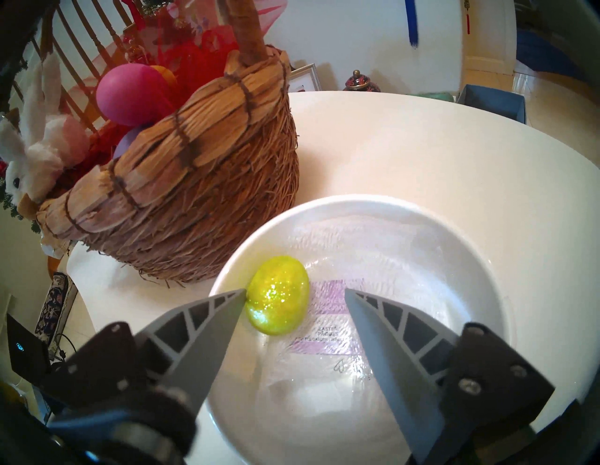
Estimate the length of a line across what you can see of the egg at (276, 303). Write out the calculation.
True size: about 4.5 cm
Endpoints: (273, 335), (283, 255)
Size in pixels = sqrt((283 - 273)^2 + (335 - 255)^2) = 81 px
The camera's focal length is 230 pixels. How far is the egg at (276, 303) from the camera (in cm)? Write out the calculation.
Depth = focal length * true size / size in pixels = 230 * 4.5 / 81 = 12.8 cm
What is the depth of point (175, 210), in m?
0.124
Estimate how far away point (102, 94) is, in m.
0.109
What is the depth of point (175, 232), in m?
0.135
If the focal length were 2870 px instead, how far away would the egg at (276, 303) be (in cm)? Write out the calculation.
Depth = focal length * true size / size in pixels = 2870 * 4.5 / 81 = 159.4 cm
